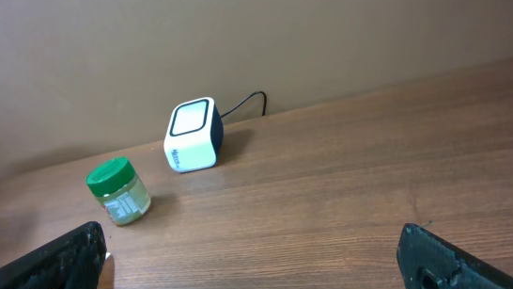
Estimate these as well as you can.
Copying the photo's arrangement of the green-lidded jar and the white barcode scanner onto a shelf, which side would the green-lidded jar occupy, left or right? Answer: left
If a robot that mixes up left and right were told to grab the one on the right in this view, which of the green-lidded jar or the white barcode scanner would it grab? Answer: the green-lidded jar
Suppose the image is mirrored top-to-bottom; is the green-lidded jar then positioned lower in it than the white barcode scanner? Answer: no
